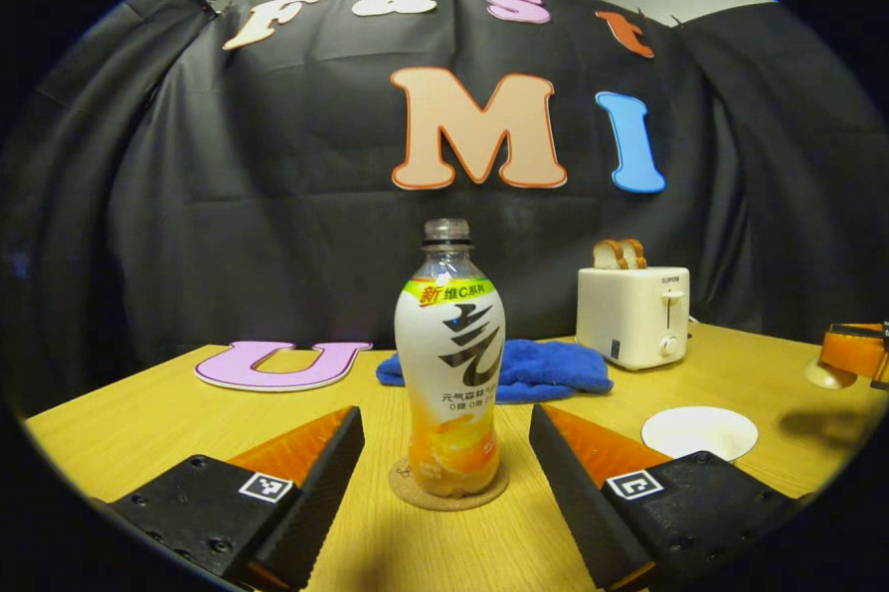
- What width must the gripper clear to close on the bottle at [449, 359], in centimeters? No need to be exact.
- approximately 5 centimeters
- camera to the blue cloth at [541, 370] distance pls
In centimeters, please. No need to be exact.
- approximately 40 centimeters
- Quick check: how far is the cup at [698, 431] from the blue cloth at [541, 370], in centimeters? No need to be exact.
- approximately 26 centimeters
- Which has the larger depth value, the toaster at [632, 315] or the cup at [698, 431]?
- the toaster
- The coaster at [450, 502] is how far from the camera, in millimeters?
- approximately 171 millimeters
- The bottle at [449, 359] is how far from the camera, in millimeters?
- approximately 150 millimeters
